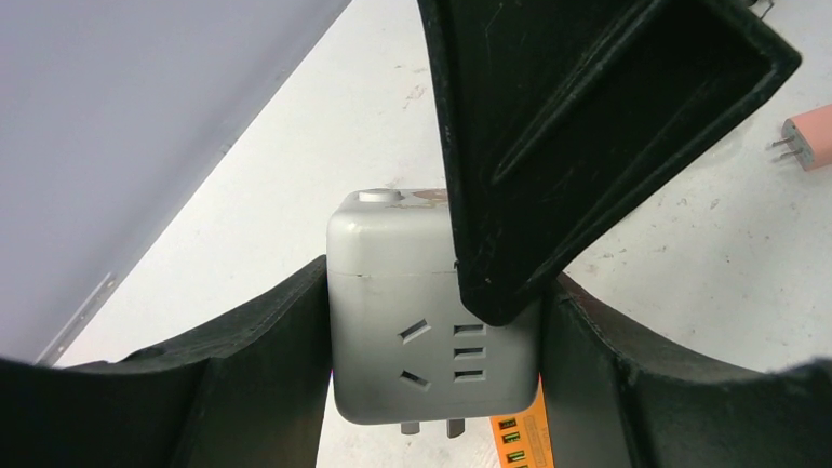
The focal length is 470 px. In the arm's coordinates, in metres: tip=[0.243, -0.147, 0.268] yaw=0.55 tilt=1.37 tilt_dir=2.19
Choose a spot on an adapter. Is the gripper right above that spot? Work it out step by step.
Adapter: pixel (430, 365)
Spot straight below the gripper: (439, 267)
Offset right in the picture ≈ 0.005 m
Offset up in the picture ≈ -0.034 m
Picture right, in the arm's axes = (cos(yaw), sin(yaw)) = (cos(0.55), sin(0.55)) = (0.853, 0.523)
Picture up, in the arm's axes = (-sin(yaw), cos(yaw)) = (-0.523, 0.853)
Move = offset right × picture right + offset up × picture up = 0.005 × (0.853, 0.523) + (-0.034) × (-0.523, 0.853) = (0.022, -0.026) m
Goal = tip + move = (0.243, -0.147) + (0.022, -0.026) = (0.265, -0.173) m
Distance to move = √(0.022² + (-0.026)²) = 0.034 m
Lined up (within 0.02 m)? 0.034 ≥ 0.02, so no
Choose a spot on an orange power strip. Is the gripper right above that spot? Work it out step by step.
Orange power strip: pixel (520, 430)
Spot straight below the gripper: (439, 267)
Offset right in the picture ≈ -0.023 m, after correcting for the viewing angle (in raw pixels, the point is right of the landing spot)
Offset up in the picture ≈ -0.039 m
Picture right, in the arm's axes = (cos(yaw), sin(yaw)) = (cos(0.55), sin(0.55)) = (0.853, 0.523)
Picture up, in the arm's axes = (-sin(yaw), cos(yaw)) = (-0.523, 0.853)
Move = offset right × picture right + offset up × picture up = -0.023 × (0.853, 0.523) + (-0.039) × (-0.523, 0.853) = (0.001, -0.045) m
Goal = tip + move = (0.243, -0.147) + (0.001, -0.045) = (0.244, -0.192) m
Distance to move = √(0.001² + (-0.045)²) = 0.045 m
Lined up (within 0.02 m)? 0.045 ≥ 0.02, so no
